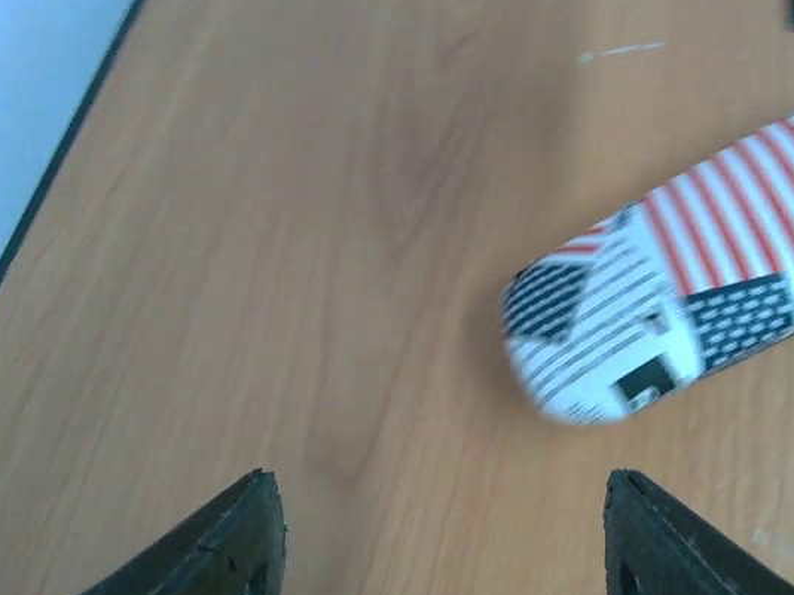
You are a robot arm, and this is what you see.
**Question:** How far is it, along the gripper's heading, from the fingertips to the flag-print case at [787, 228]? Tell me briefly.
**Answer:** Approx. 84 millimeters.

**Question:** If I want the jaws centered on the flag-print case vertically in the wrist view, how far up or down do I go? Tell me briefly.
**Answer:** Target offset 21 millimeters up.

**Question:** How far do the fingertips need to slide left or right to match up with the flag-print case? Tell me briefly.
**Answer:** About 97 millimeters to the right.

